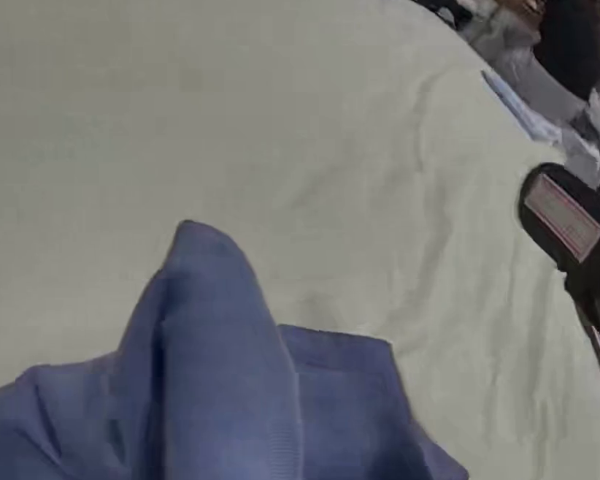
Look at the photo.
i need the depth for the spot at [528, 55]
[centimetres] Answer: Close to 134.9cm.
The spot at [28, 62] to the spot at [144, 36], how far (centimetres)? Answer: I get 12.8cm.
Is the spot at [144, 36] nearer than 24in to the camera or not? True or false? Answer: true
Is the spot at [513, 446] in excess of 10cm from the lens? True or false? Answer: true
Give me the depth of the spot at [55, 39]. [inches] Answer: 13.4in.
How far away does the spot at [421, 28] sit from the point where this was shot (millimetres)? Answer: Roughly 863mm from the viewpoint.
